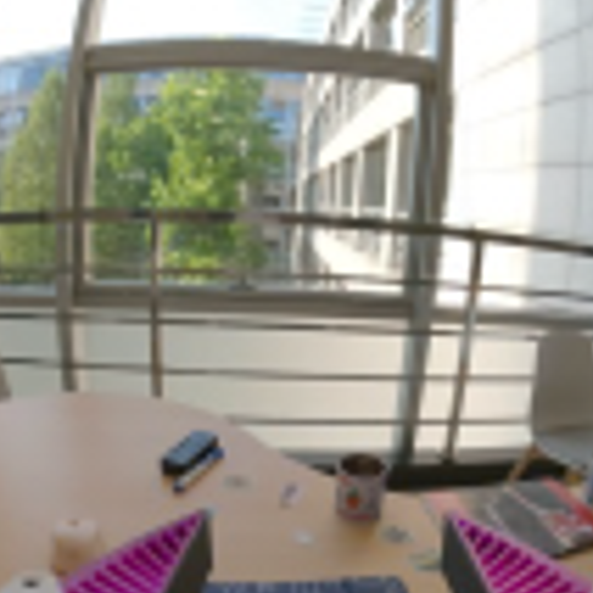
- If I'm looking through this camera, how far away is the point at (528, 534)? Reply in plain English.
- From the viewpoint of this photo, the point at (528, 534) is 59.9 centimetres away.
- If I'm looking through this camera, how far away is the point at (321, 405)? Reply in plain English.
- From the viewpoint of this photo, the point at (321, 405) is 210.6 centimetres away.
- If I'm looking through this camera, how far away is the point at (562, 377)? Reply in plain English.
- From the viewpoint of this photo, the point at (562, 377) is 161.6 centimetres away.
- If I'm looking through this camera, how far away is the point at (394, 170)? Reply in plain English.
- From the viewpoint of this photo, the point at (394, 170) is 201.2 centimetres away.
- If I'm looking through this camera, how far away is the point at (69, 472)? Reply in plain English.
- From the viewpoint of this photo, the point at (69, 472) is 72.7 centimetres away.
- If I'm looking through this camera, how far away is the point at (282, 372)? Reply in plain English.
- From the viewpoint of this photo, the point at (282, 372) is 205.0 centimetres away.
